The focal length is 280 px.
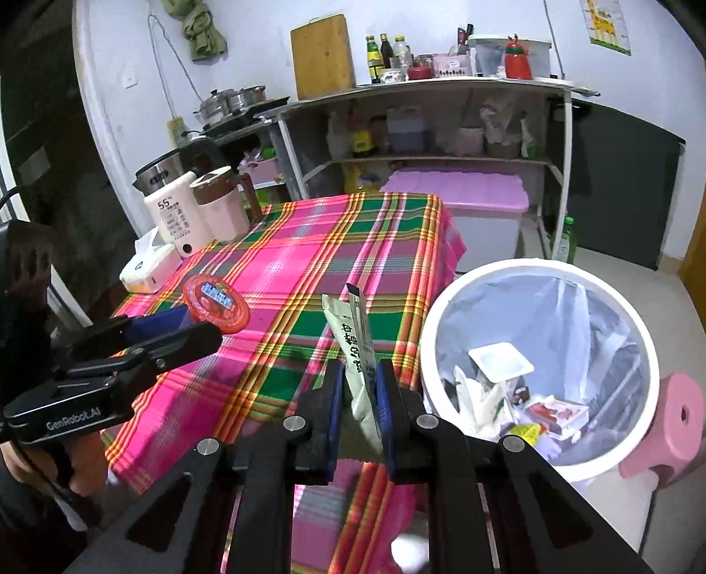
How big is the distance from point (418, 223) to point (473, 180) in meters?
0.71

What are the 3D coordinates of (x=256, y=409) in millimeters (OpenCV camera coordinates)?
(-85, 107, 221)

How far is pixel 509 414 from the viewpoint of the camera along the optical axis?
22.6 centimetres

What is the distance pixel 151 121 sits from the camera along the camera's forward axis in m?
0.97

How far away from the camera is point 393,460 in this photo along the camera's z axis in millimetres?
66

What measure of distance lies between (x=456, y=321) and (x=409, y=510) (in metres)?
0.20

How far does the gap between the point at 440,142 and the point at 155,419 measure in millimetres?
1235

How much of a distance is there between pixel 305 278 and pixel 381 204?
205 mm

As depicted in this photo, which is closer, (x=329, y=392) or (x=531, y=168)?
(x=329, y=392)

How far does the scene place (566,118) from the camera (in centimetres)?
53.1

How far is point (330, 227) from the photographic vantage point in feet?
1.46

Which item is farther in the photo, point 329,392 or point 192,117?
point 192,117

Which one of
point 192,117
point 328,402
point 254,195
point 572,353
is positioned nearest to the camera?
point 328,402

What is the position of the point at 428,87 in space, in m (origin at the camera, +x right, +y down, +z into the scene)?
(0.246, -0.666, 0.743)

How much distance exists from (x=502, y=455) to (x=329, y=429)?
0.165 ft

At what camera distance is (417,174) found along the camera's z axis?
1066 mm

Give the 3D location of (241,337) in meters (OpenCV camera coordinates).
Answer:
(-0.125, 0.056, 0.297)

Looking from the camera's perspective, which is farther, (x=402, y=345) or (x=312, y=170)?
(x=312, y=170)

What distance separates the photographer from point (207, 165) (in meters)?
0.50

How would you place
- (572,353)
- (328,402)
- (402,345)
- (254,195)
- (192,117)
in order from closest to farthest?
(328,402) → (402,345) → (572,353) → (254,195) → (192,117)

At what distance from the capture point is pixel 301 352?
262 millimetres

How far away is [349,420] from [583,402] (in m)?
0.32

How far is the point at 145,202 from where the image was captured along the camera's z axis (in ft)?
1.45
